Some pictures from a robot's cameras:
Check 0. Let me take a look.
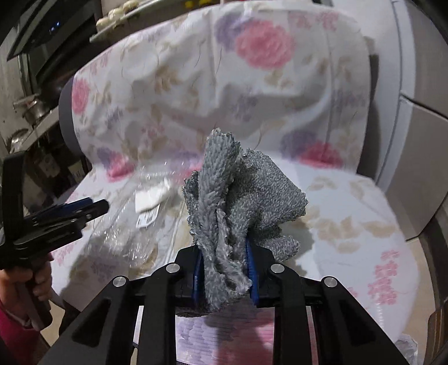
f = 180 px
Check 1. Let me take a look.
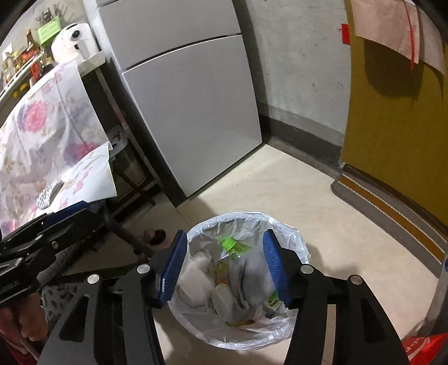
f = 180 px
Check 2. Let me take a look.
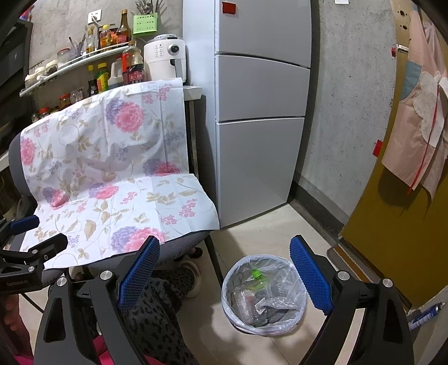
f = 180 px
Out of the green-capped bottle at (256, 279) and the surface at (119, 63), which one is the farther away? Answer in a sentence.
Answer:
In this photo, of the green-capped bottle at (256, 279) and the surface at (119, 63), the more distant one is the surface at (119, 63).
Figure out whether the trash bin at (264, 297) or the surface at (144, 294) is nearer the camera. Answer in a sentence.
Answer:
In the depth comparison of the surface at (144, 294) and the trash bin at (264, 297), the closer one is the surface at (144, 294).
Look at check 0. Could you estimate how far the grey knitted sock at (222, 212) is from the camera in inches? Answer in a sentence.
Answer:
In camera coordinates, the grey knitted sock at (222, 212) has a depth of 4.0 inches.
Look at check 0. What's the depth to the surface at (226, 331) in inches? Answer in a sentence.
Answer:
The camera is separated from the surface at (226, 331) by 5.0 inches.
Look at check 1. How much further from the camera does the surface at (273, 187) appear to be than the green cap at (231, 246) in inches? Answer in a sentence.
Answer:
Relative to the green cap at (231, 246), the surface at (273, 187) is further back by 13.7 inches.
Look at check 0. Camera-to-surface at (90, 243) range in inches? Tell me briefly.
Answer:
The scene depth at the surface at (90, 243) is 9.0 inches.
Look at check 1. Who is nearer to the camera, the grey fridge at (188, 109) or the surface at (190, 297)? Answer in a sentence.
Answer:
Between the grey fridge at (188, 109) and the surface at (190, 297), the lens is nearest to the surface at (190, 297).
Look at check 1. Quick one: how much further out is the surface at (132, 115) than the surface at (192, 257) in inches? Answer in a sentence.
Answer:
The camera's distance to the surface at (132, 115) is greater than its distance to the surface at (192, 257) by 9.5 inches.
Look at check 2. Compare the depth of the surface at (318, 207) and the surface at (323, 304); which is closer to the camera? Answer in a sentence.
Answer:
Between the surface at (323, 304) and the surface at (318, 207), the nearer to the camera turns out to be the surface at (323, 304).
